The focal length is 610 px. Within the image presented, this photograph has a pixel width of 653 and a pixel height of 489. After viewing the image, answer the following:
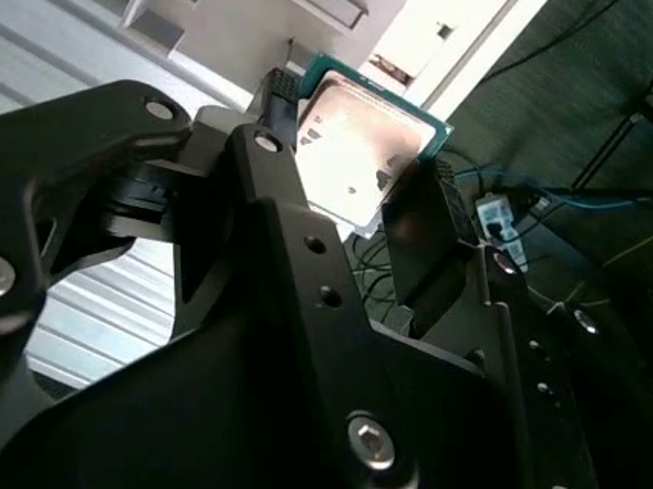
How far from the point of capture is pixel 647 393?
0.353ft

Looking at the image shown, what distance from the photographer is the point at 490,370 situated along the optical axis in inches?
3.75

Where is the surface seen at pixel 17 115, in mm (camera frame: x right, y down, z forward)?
(-44, -19, 85)

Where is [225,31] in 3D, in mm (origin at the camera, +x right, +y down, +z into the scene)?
(-64, -136, 374)

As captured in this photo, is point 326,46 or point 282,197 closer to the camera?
point 282,197

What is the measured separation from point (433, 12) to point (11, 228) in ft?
1.16

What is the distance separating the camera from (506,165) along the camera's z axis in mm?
1379

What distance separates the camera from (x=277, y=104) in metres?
0.13

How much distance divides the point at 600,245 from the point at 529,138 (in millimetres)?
350

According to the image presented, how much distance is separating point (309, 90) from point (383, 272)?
143.9 centimetres

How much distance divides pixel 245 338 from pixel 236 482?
0.02 meters

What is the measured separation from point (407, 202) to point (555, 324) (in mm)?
48

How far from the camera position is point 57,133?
0.09m

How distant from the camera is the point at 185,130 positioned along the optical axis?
0.10 meters

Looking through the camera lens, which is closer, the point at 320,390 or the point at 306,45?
the point at 320,390

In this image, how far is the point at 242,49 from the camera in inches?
14.98

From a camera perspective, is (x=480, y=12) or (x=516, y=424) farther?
(x=480, y=12)

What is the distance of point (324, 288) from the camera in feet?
0.27

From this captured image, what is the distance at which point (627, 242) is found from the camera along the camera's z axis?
1477 millimetres

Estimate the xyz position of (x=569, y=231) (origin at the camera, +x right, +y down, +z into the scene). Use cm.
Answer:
(58.0, -3.3, 145.0)

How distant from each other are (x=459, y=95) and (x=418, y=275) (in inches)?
11.55

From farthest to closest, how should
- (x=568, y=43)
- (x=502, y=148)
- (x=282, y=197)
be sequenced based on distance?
(x=502, y=148), (x=568, y=43), (x=282, y=197)

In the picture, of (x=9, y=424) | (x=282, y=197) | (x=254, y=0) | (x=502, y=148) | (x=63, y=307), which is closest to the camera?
(x=9, y=424)
